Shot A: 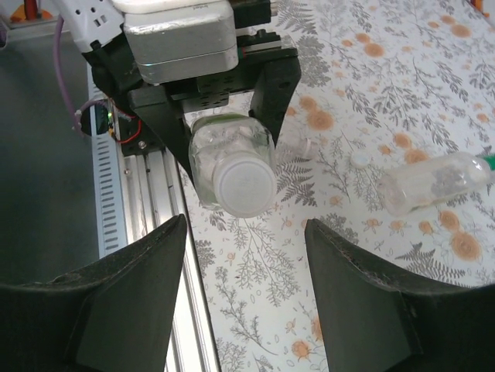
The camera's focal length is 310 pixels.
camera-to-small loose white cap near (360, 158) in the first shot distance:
49 cm
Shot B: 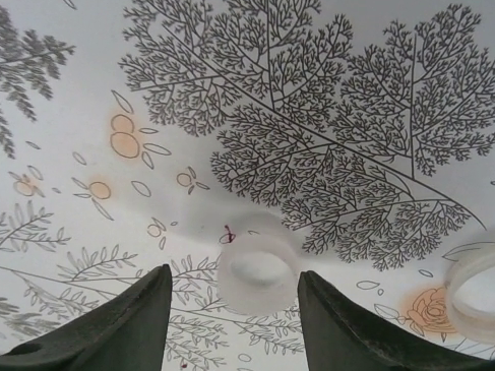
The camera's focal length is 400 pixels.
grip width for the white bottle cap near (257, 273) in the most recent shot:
3 cm
